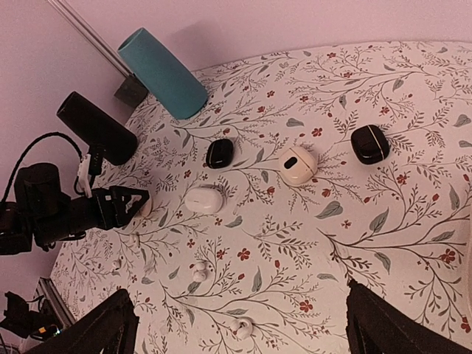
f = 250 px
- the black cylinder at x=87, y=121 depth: 496 mm
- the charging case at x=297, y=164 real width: 47 mm
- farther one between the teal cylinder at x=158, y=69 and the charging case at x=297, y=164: the teal cylinder
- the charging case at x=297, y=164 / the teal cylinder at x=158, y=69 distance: 324 mm
